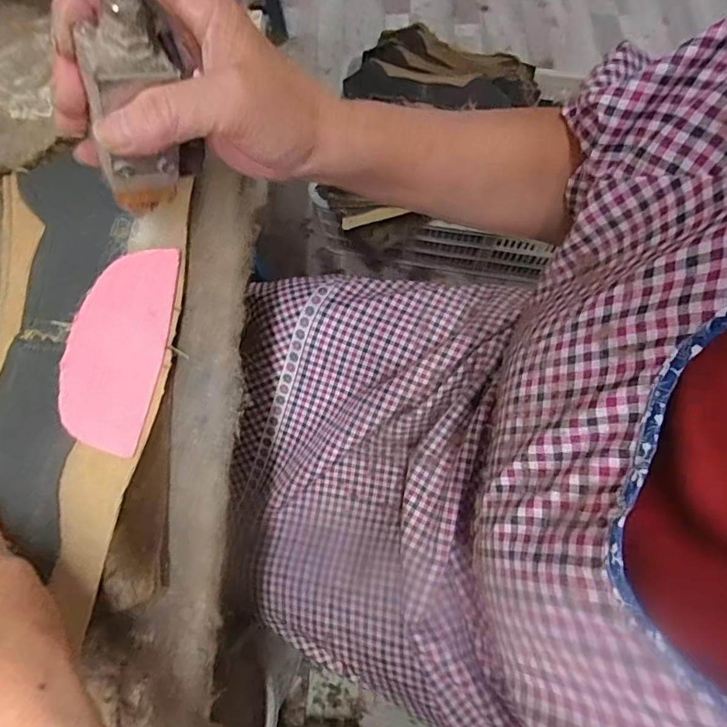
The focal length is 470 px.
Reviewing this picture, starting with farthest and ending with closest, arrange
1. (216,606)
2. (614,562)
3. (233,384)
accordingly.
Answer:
(233,384) → (216,606) → (614,562)

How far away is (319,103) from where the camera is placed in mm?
244

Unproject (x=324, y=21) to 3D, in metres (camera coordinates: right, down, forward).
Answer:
(-0.113, -0.978, 1.338)

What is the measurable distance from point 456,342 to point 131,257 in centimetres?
28.8

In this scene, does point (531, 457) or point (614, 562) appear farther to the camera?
point (531, 457)

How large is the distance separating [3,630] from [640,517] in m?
0.264

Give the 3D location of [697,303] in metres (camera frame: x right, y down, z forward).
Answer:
(0.144, -0.026, 0.201)

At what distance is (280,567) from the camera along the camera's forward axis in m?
0.502

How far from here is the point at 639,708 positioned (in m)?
0.184

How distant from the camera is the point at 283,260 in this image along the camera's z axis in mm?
1109

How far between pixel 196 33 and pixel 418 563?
0.407 meters

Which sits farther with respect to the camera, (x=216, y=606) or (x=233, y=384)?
(x=233, y=384)

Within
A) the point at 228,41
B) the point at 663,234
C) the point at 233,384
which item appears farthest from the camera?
the point at 233,384

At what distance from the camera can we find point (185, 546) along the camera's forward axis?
0.280m

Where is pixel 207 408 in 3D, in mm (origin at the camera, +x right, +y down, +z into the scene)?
(-101, 29, 303)

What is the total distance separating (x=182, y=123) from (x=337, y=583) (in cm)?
43.5

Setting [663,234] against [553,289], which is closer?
[663,234]

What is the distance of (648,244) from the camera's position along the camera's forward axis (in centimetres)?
24.7

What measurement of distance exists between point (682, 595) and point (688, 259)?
14.0cm

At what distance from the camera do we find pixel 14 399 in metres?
0.280

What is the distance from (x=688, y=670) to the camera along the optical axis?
0.166 metres

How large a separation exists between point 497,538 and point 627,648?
0.085 metres

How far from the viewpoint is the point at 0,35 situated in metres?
0.408
